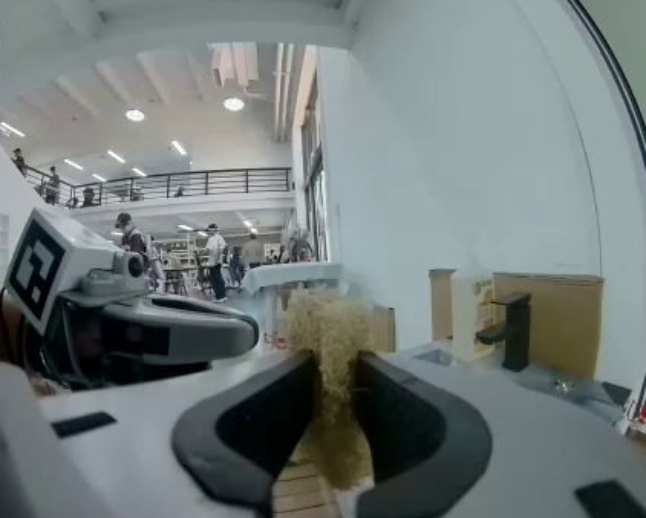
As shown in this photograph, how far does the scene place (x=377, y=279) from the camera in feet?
4.62

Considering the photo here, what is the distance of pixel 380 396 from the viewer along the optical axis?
8.6cm

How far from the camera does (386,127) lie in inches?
43.76

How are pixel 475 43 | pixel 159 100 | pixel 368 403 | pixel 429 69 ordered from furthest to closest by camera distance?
pixel 159 100 > pixel 429 69 > pixel 475 43 > pixel 368 403

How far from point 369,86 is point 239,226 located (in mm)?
4656

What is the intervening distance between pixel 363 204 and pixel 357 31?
52.46 inches

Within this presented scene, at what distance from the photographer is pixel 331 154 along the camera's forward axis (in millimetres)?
2278

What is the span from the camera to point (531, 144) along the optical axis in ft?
1.31

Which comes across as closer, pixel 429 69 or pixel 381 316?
pixel 429 69

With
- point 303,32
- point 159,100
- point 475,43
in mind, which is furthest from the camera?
point 159,100

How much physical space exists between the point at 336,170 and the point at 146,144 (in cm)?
479.9

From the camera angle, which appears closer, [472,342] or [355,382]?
[355,382]

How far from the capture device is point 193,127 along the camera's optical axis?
4359 mm

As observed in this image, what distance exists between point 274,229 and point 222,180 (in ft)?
5.45

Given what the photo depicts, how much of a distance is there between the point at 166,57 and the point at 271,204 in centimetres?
367.0

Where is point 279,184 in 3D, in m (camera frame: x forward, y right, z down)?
(5.173, -1.026, -1.710)

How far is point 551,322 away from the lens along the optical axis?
37.4cm

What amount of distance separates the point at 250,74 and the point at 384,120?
3986 mm

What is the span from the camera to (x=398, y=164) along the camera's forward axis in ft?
3.42

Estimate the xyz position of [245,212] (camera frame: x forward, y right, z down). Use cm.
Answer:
(517.1, -179.3, -106.1)

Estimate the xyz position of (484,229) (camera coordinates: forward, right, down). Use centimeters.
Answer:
(60.0, 48.6, -8.5)

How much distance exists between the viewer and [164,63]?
9.795 ft

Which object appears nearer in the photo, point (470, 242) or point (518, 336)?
point (518, 336)
